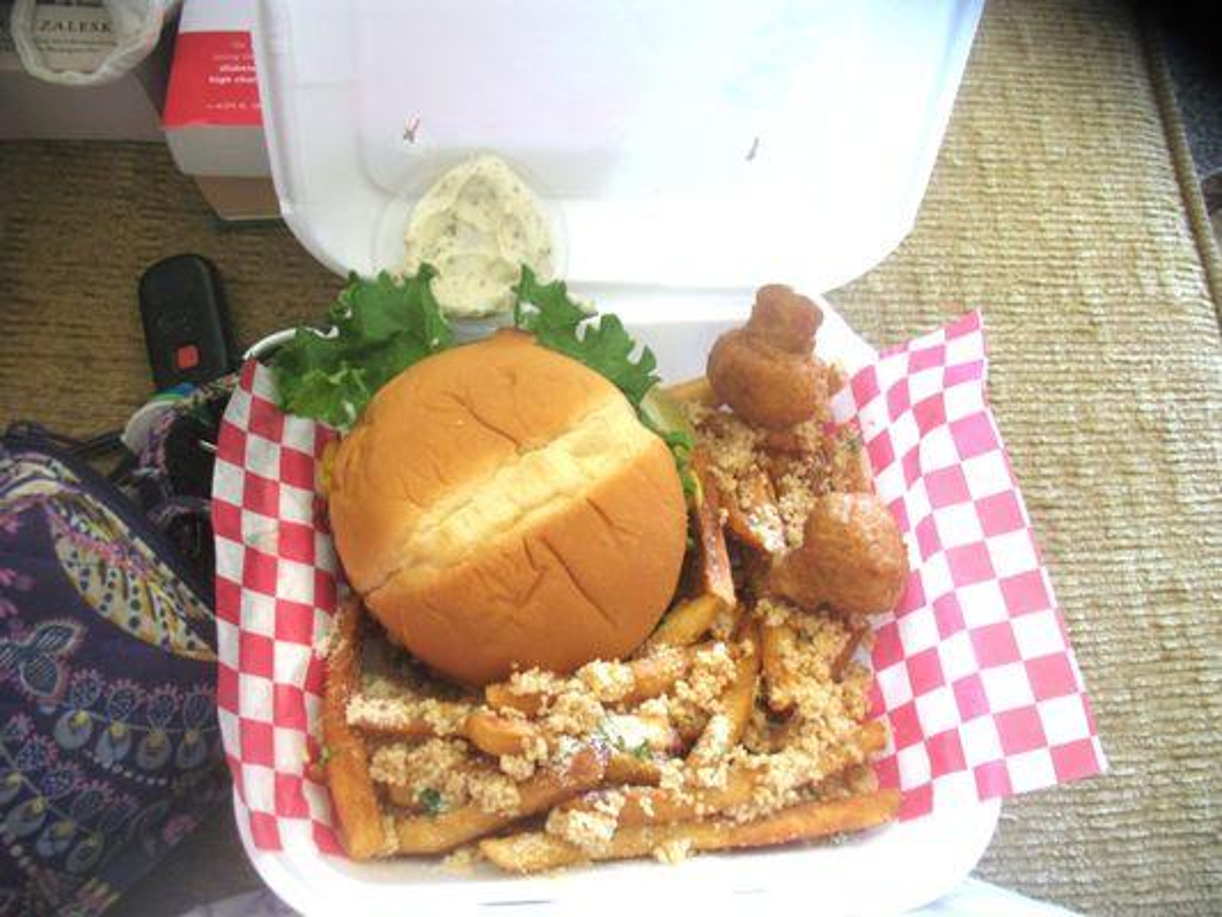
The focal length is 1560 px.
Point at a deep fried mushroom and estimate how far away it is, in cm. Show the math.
Location: (771, 361)
Endpoints: (762, 425), (785, 287)
Apparent size = √((785 − 762)² + (425 − 287)²) = 140 px
Physical size ≈ 4.2 cm
Distance from the camera = focal length × physical size / apparent size = 1560 × 4.2 / 140 = 46.8 cm
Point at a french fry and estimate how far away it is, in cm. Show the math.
Location: (695, 833)
Endpoints: (484, 856), (897, 810)
Apparent size = √((897 − 484)² + (856 − 810)²) = 416 px
Physical size ≈ 11.4 cm
Distance from the camera = focal length × physical size / apparent size = 1560 × 11.4 / 416 = 42.8 cm
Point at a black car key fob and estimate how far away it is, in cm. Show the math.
Location: (184, 322)
Endpoints: (177, 255), (193, 383)
Apparent size = √((193 − 177)² + (383 − 255)²) = 129 px
Physical size ≈ 4.9 cm
Distance from the camera = focal length × physical size / apparent size = 1560 × 4.9 / 129 = 59.3 cm
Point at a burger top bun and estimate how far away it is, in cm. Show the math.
Location: (505, 512)
Endpoints: (349, 434), (670, 594)
Apparent size = √((670 − 349)² + (594 − 434)²) = 359 px
Physical size ≈ 10.1 cm
Distance from the camera = focal length × physical size / apparent size = 1560 × 10.1 / 359 = 43.9 cm
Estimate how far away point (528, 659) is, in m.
0.44
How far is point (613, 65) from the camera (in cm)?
49.8
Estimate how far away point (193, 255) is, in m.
0.60
